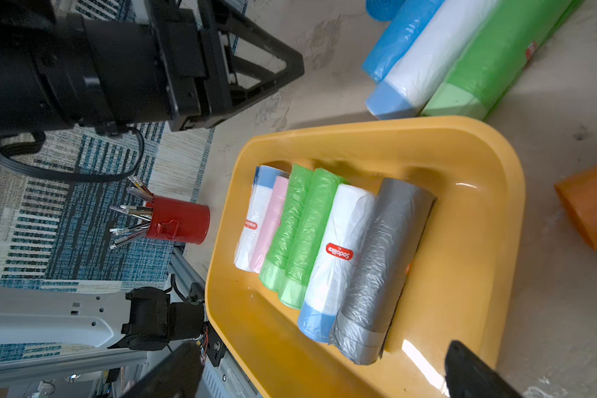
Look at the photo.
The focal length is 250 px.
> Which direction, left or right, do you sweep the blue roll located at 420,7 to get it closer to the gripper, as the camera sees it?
Left.
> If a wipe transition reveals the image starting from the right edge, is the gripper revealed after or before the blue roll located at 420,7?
After.
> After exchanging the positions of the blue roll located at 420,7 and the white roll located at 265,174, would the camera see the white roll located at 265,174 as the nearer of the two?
Yes.
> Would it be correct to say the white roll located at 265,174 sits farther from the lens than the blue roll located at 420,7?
Yes.
